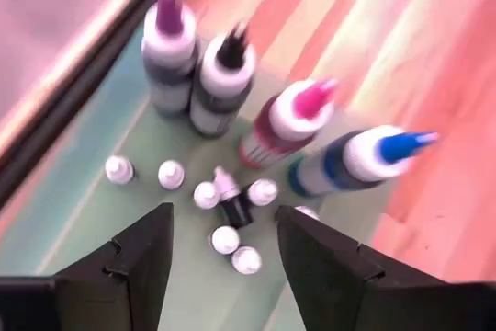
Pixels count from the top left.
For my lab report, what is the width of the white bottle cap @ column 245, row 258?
0.018 meters
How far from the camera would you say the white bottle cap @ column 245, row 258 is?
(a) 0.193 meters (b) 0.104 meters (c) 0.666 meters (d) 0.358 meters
a
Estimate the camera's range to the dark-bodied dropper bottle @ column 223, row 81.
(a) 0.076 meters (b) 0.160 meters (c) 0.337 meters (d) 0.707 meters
b
